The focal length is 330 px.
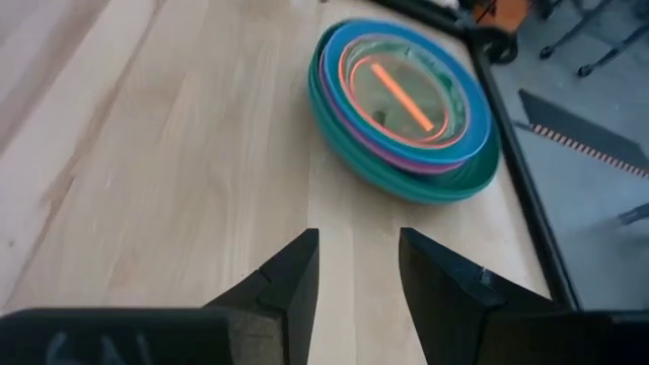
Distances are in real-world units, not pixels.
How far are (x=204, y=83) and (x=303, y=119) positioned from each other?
11.0 cm

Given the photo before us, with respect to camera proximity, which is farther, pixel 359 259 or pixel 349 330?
pixel 359 259

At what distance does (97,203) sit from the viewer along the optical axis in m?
0.25

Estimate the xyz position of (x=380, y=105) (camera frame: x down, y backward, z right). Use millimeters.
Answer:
(-85, -354, 59)

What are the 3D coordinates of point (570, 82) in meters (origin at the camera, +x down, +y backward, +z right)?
(-0.939, -3.005, 2.245)

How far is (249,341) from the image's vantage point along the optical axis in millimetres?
40

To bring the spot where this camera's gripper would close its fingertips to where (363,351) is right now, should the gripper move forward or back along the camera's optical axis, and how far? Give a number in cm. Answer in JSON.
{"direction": "forward", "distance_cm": 16.2}

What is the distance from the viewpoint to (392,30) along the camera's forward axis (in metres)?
0.39

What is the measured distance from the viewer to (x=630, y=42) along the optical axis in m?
2.98

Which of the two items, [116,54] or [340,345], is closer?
[340,345]

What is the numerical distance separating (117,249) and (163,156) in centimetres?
8.7

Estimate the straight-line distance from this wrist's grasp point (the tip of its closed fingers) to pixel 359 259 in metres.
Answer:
0.21

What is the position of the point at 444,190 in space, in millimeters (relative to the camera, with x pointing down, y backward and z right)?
(5, -333, 120)

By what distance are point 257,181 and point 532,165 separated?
2.29m

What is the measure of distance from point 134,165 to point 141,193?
2.6 cm

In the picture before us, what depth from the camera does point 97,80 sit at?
29.6 centimetres

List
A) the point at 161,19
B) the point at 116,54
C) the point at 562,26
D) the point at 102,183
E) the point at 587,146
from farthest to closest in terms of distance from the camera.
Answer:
the point at 562,26, the point at 587,146, the point at 161,19, the point at 116,54, the point at 102,183

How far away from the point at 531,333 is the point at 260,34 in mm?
436

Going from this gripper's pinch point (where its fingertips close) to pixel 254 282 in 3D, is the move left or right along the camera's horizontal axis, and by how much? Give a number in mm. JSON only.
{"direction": "left", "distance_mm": 25}

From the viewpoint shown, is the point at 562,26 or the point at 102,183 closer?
the point at 102,183

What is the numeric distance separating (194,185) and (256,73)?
16.0 centimetres

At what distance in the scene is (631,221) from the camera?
2.24 m

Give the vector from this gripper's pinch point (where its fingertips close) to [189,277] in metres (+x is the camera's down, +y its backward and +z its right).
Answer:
(0.051, -0.140, -0.114)

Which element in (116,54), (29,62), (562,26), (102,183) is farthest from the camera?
(562,26)

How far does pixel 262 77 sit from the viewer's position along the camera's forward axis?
37.7 cm

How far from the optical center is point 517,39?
10.064ft

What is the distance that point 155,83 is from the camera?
0.32 m
